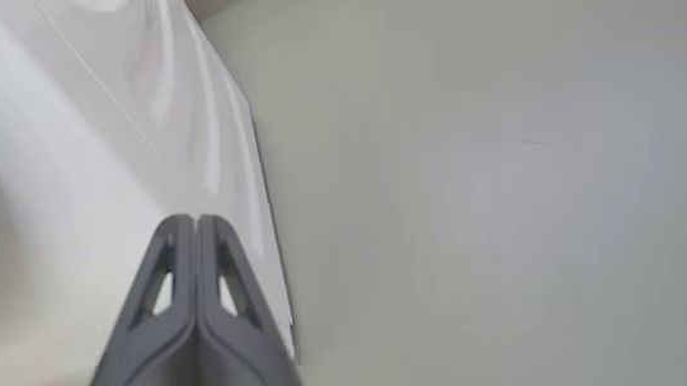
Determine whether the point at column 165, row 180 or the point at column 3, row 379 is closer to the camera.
point at column 165, row 180
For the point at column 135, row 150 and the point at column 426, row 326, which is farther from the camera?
point at column 426, row 326
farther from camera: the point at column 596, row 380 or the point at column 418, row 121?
point at column 418, row 121
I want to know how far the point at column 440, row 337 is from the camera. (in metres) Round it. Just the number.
0.56
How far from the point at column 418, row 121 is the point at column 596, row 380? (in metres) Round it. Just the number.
0.32
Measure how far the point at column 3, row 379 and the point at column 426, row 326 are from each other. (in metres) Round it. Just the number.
0.36
